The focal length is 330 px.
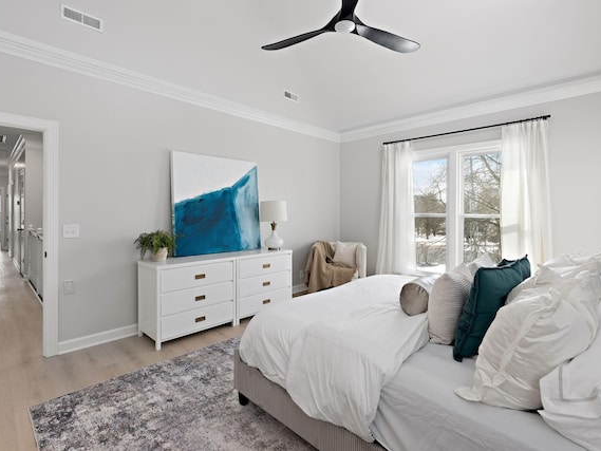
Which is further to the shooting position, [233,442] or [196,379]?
[196,379]

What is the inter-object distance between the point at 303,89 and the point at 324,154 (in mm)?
1156

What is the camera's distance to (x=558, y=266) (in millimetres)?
1992

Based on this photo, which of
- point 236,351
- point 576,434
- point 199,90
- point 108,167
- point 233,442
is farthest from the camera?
point 199,90

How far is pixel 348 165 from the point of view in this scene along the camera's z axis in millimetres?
5514

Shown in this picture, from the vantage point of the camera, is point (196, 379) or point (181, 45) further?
point (181, 45)

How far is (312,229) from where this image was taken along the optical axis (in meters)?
5.25

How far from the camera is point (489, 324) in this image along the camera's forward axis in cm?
152

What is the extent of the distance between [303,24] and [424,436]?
394cm

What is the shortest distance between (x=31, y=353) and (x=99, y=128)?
2.13 meters

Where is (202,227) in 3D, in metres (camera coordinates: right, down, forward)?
(-1.15, 0.02, 3.77)

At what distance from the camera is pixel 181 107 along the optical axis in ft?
11.9

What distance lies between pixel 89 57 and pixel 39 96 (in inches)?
21.7

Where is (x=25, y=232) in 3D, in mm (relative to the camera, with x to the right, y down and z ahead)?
(-4649, 126, 5392)

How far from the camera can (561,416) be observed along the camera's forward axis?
3.41 feet

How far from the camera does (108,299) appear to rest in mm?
3164

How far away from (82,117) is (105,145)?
286 millimetres

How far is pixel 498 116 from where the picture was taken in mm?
3971

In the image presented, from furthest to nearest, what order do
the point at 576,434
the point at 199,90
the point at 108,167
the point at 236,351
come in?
the point at 199,90 > the point at 108,167 > the point at 236,351 > the point at 576,434

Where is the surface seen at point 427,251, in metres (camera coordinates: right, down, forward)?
(1.80, 0.38, 4.69)

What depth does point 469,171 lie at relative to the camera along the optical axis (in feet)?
14.1

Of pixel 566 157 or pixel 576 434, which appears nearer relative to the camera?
pixel 576 434

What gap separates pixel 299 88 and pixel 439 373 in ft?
13.6
